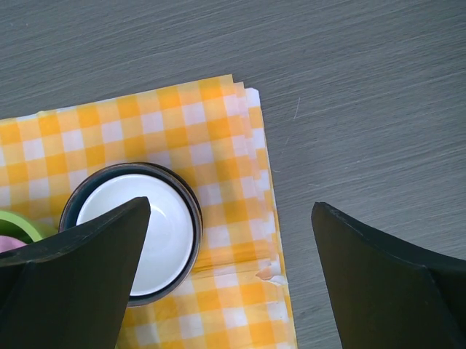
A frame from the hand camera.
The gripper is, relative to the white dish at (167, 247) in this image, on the right.
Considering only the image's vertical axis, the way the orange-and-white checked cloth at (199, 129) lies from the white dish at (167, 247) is up.
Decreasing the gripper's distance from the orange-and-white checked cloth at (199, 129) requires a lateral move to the left.
